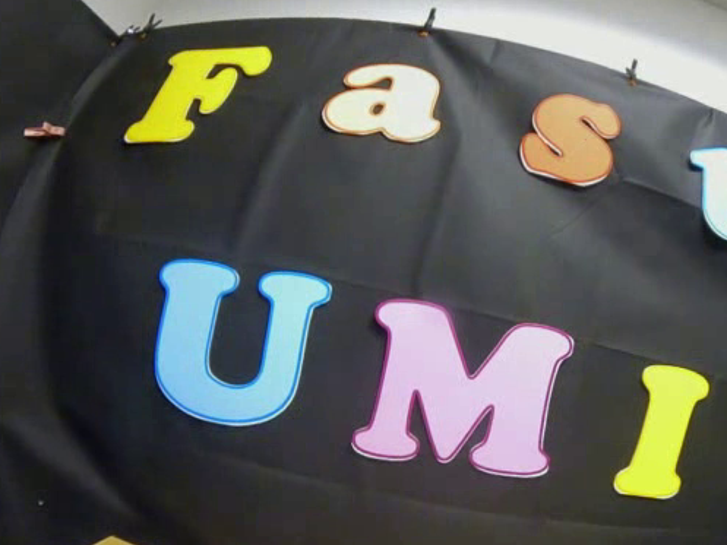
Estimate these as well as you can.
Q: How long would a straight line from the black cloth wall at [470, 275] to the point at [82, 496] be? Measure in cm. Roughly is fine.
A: Roughly 101 cm.
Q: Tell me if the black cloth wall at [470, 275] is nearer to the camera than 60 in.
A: Yes.
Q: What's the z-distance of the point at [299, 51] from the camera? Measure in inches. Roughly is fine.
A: The camera is 42 in from the point at [299, 51].
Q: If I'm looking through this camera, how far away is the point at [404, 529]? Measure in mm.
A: About 725 mm from the camera.
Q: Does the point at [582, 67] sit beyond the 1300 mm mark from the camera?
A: No.
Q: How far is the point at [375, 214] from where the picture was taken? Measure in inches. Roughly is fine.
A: About 36 in.
